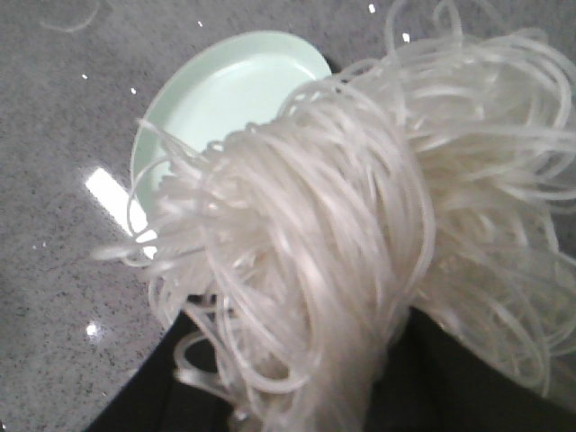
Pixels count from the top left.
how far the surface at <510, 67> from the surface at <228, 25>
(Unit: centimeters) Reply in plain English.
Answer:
The direct distance between the surface at <510, 67> and the surface at <228, 25> works out to 37.2 centimeters.
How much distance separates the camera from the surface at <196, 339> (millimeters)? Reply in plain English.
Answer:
From the viewpoint of this photo, the surface at <196, 339> is 81 millimeters away.
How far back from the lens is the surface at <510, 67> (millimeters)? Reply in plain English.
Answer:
The camera sees the surface at <510, 67> at a depth of 118 millimeters.
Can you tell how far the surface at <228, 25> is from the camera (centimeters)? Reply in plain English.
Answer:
The range from the camera to the surface at <228, 25> is 44.2 centimeters.
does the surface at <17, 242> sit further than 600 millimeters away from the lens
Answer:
Nope.
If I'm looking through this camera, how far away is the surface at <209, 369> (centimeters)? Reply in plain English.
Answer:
Looking through the camera, the surface at <209, 369> is about 7.9 centimeters away.
